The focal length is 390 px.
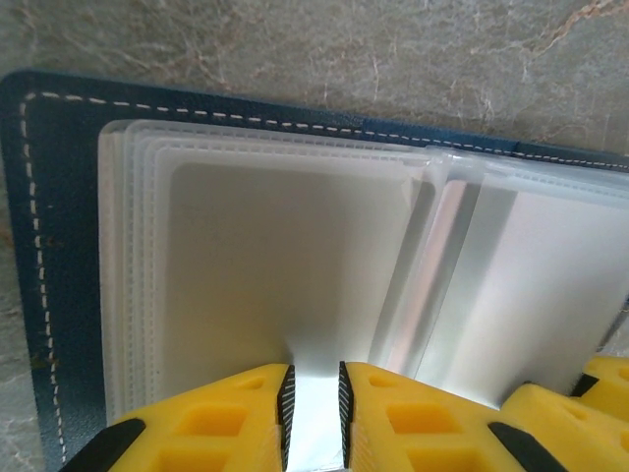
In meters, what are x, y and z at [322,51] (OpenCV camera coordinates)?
(0.002, -0.035, 0.072)

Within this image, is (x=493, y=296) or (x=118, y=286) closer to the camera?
(x=118, y=286)

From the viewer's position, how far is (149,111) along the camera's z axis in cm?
6.5

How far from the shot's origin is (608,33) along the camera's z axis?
9.5cm

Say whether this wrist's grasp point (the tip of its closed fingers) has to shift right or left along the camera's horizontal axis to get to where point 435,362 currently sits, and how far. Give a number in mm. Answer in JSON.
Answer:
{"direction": "right", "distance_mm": 34}

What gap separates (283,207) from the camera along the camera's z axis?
0.08 metres

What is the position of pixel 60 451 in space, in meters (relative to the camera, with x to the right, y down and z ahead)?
(-0.057, 0.049, 0.088)

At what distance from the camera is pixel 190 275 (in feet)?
0.25

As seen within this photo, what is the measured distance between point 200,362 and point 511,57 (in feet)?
0.32

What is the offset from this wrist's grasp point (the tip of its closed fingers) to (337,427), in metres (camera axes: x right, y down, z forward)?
(0.007, 0.019, 0.015)

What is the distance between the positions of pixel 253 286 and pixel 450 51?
0.07m

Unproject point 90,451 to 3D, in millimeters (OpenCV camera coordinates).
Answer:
(-31, 31, 55)

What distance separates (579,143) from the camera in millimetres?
107

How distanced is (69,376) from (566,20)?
0.443ft

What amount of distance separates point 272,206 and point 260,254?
10mm

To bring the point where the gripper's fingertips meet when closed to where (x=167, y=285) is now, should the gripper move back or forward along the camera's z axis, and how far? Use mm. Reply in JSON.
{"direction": "back", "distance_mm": 18}

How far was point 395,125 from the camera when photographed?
8.3 cm

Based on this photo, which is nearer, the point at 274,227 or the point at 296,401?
the point at 274,227

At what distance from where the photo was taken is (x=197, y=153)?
2.68 inches

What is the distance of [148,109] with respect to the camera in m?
0.07

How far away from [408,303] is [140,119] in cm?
7.2

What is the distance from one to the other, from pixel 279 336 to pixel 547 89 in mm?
89

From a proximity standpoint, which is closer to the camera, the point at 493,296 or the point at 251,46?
the point at 251,46

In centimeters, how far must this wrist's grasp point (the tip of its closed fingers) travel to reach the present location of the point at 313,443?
2.7

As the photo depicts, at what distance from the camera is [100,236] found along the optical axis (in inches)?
2.74
